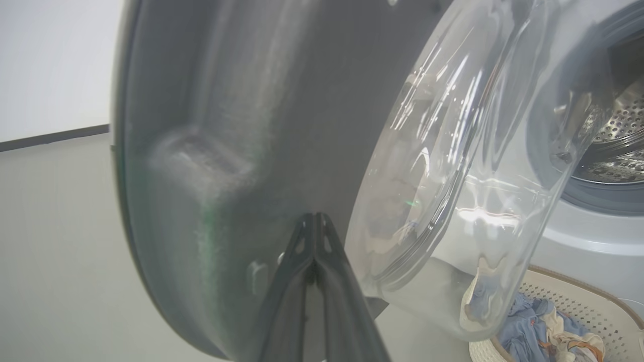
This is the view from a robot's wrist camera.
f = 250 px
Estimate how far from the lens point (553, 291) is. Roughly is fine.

Roughly 46 cm.

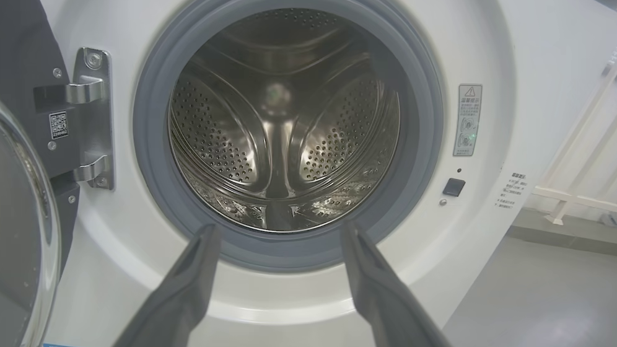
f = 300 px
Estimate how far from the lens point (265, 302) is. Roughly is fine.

Roughly 41 cm.

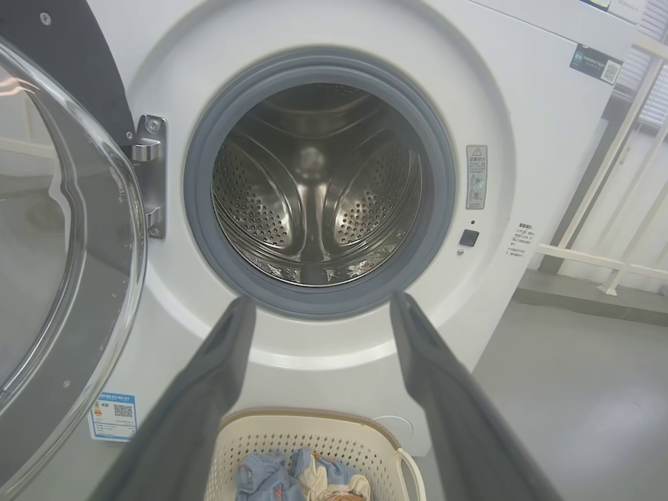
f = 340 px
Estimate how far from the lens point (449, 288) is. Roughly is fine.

Roughly 48 cm.

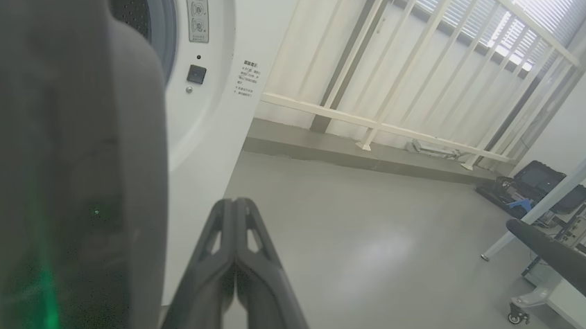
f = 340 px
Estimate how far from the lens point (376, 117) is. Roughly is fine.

Roughly 170 cm.

